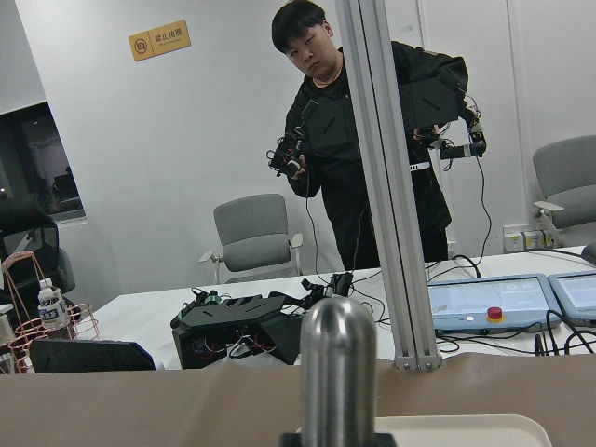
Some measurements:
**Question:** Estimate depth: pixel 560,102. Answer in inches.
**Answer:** 88.1

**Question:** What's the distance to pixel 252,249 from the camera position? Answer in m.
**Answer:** 2.555

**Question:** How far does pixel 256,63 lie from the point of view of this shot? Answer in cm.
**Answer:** 252.8

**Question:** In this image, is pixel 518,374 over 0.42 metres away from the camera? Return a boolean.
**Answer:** true

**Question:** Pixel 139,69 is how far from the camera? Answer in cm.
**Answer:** 268.3

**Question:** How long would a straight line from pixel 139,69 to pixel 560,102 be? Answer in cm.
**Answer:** 242.2

